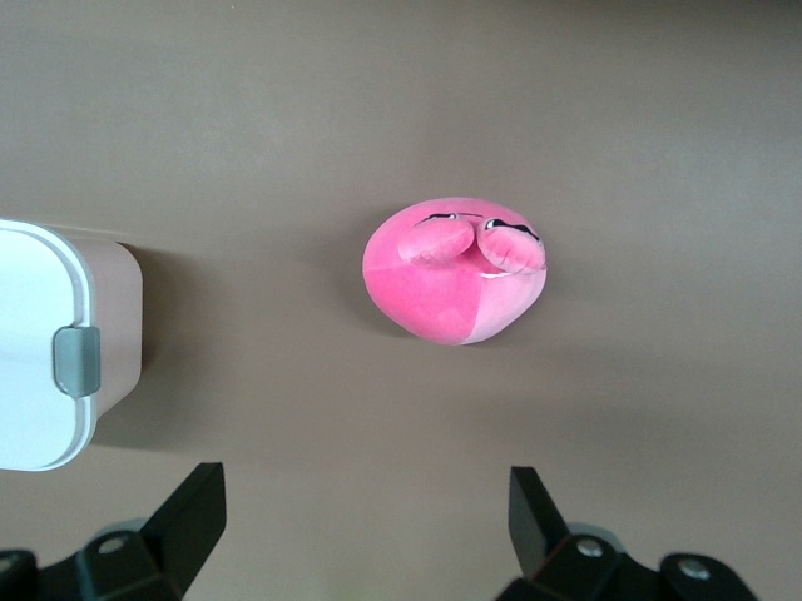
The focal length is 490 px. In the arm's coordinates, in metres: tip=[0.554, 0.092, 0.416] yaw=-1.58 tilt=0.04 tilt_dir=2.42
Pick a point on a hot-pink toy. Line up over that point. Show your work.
Hot-pink toy: at (455, 266)
Where the gripper would land: (399, 315)
Gap right in the picture ≈ 0.050 m
Gap up in the picture ≈ 0.053 m
Picture right, in the arm's axes = (cos(yaw), sin(yaw)) = (cos(-1.58), sin(-1.58)) = (-0.009, -1.000)
Picture up, in the arm's axes = (-sin(yaw), cos(yaw)) = (1.000, -0.009)
Move = gap right × picture right + gap up × picture up = 0.050 × (-0.009, -1.000) + 0.053 × (1.000, -0.009) = (0.053, -0.050) m
Goal = tip + move = (0.554, 0.092) + (0.053, -0.050) = (0.607, 0.042) m
Length of the move = √(0.053² + (-0.050)²) = 0.073 m
Lined up to begin with (within 0.02 m)? 0.073 ≥ 0.02, so no
